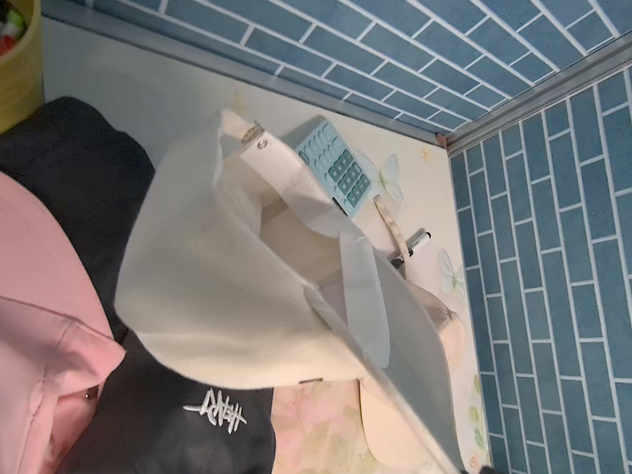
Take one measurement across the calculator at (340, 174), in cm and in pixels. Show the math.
True span ≈ 12.1 cm
Endpoints: (310, 133), (362, 203)
Span in pixels = √((362 - 310)² + (203 - 133)²) = 87 px
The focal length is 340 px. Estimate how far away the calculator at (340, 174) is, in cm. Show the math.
Distance = focal length × true span / span in pixels = 340 × 12.1 / 87 = 47.3 cm
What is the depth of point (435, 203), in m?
0.684
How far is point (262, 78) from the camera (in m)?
0.468
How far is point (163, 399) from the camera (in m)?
0.288
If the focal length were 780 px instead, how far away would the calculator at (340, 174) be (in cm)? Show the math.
Distance = focal length × true span / span in pixels = 780 × 12.1 / 87 = 108.5 cm
